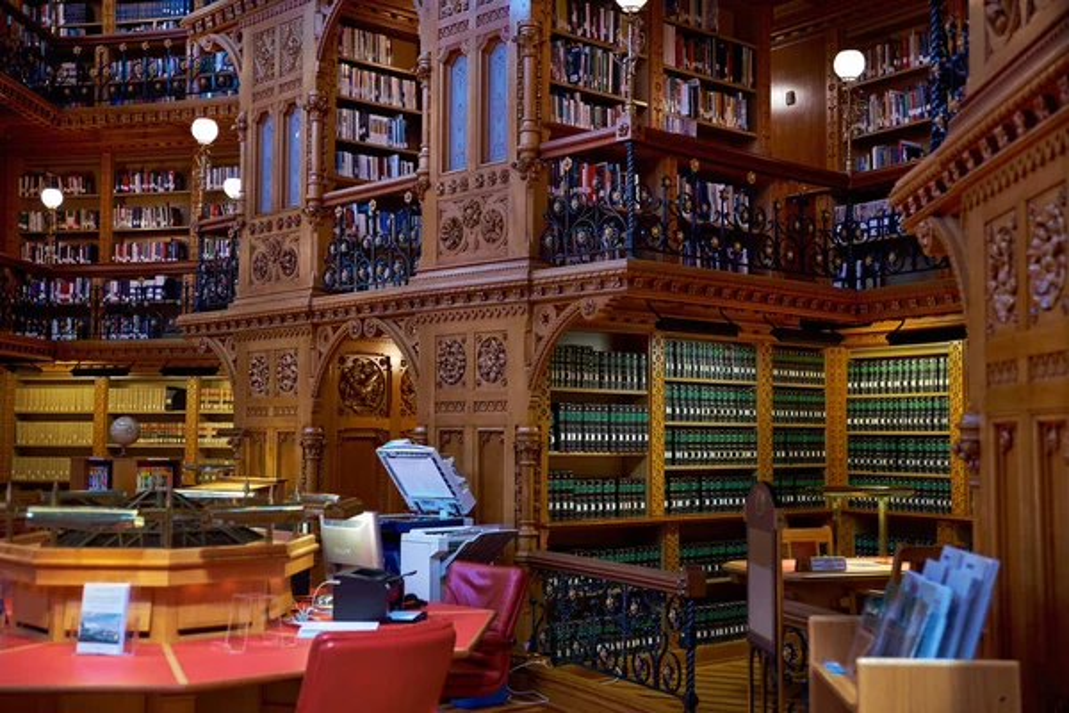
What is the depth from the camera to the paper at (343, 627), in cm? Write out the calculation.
Edges: (297, 629), (377, 629)
Real span parallel to the image plane ≈ 29.5 cm
Span in pixels = 377 − 297 = 80 px
Focal length ≈ 1230 px
Depth = focal length × real span ÷ span in pixels = 1230 × 29.5 ÷ 80 = 453.6 cm
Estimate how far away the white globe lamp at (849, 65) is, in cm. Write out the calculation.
Edges: (832, 65), (866, 65)
Real span parallel to the image plane ≈ 21.8 cm
Span in pixels = 866 − 832 = 34 px
Depth = focal length × real span ÷ span in pixels = 1230 × 21.8 ÷ 34 = 788.6 cm
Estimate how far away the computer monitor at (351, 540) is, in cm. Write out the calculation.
Edges: (320, 540), (381, 540)
Real span parallel to the image plane ≈ 26.8 cm
Span in pixels = 381 − 320 = 61 px
Depth = focal length × real span ÷ span in pixels = 1230 × 26.8 ÷ 61 = 540.4 cm
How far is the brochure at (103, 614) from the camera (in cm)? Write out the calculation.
Edges: (106, 582), (100, 654)
Real span parallel to the image plane ≈ 24.8 cm
Span in pixels = √((106 − 100)² + (654 − 582)²) = 72 px
Depth = focal length × real span ÷ span in pixels = 1230 × 24.8 ÷ 72 = 423.7 cm
